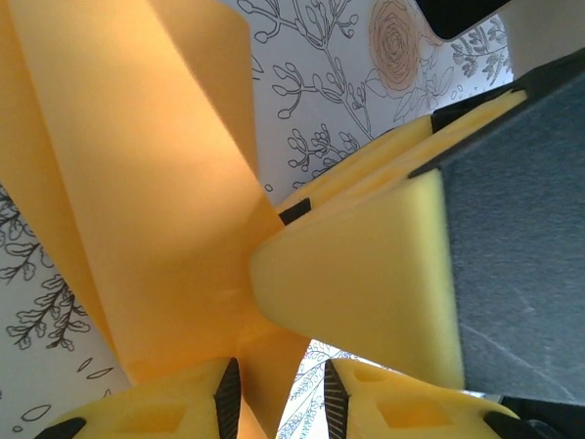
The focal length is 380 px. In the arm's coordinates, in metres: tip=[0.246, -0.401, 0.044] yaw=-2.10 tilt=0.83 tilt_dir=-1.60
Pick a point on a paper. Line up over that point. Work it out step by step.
Paper: at (314, 119)
Going straight down, the gripper lands at: (276, 370)
Gap right in the picture ≈ 0.039 m
Gap up in the picture ≈ 0.070 m
Picture right, in the arm's axes = (cos(yaw), sin(yaw)) = (cos(-2.10), sin(-2.10)) = (-0.505, -0.863)
Picture up, in the arm's axes = (-sin(yaw), cos(yaw)) = (0.863, -0.505)
Move = gap right * picture right + gap up * picture up = 0.039 * (-0.505, -0.863) + 0.070 * (0.863, -0.505) = (0.041, -0.069) m
New position = tip + move = (0.246, -0.401) + (0.041, -0.069) = (0.287, -0.470) m
Length of the move = sqrt(0.041^2 + (-0.069)^2) = 0.080 m
Lined up to begin with (within 0.02 m)? 0.080 >= 0.02, so no
